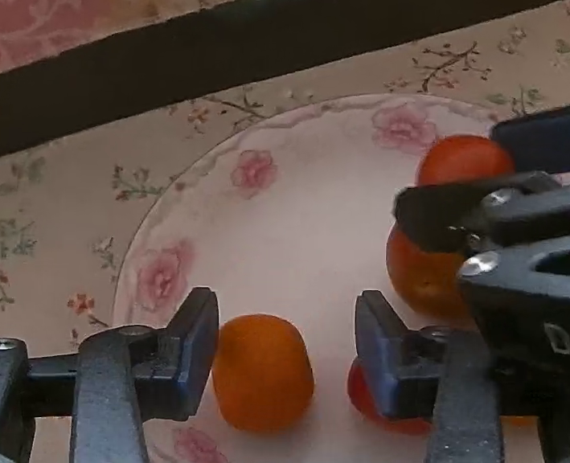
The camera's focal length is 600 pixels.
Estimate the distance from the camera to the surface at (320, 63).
0.305 m
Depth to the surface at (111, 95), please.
0.283 m
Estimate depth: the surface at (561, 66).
0.292 m
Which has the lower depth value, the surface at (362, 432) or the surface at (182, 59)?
The surface at (362, 432)
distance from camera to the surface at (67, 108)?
0.280 m
